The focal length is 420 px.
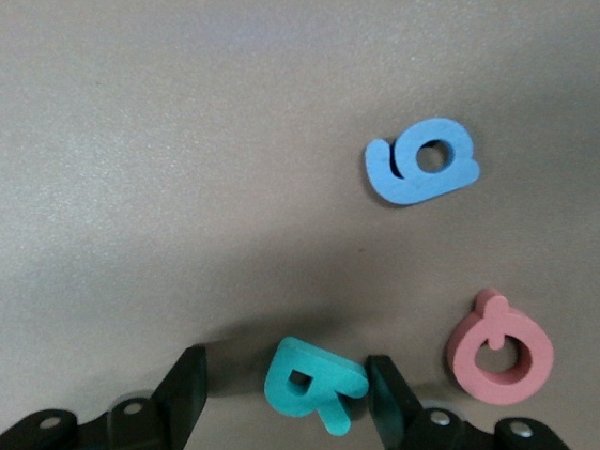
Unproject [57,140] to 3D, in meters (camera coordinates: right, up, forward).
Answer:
(-0.083, 0.029, 0.144)

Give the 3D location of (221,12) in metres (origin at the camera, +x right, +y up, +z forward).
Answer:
(-0.025, 0.068, 0.132)

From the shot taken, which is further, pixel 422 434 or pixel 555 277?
pixel 555 277

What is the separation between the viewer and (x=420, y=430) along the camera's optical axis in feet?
0.338

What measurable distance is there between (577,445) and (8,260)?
218mm

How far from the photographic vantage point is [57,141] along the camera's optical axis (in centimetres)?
14.4

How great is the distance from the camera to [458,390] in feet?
0.483

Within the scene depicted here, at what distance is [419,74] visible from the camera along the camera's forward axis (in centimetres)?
13.0

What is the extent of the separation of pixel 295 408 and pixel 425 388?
0.047 meters

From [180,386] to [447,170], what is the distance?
0.107 m

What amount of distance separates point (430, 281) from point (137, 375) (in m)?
0.113

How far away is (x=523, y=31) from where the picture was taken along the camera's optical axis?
4.90 inches

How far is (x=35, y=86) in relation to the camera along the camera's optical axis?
14.1cm

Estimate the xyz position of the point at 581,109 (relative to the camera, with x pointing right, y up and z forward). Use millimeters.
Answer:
(89, 36, 127)

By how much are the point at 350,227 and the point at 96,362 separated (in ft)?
0.354

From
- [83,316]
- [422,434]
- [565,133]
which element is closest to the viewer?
[422,434]

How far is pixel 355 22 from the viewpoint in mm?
129

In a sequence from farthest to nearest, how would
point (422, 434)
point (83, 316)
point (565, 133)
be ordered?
point (83, 316), point (565, 133), point (422, 434)

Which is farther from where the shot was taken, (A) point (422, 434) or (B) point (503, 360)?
(B) point (503, 360)

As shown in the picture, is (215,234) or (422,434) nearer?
(422,434)

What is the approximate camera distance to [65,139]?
0.144 meters

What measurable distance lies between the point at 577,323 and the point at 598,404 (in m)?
0.032

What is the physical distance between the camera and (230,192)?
0.465ft
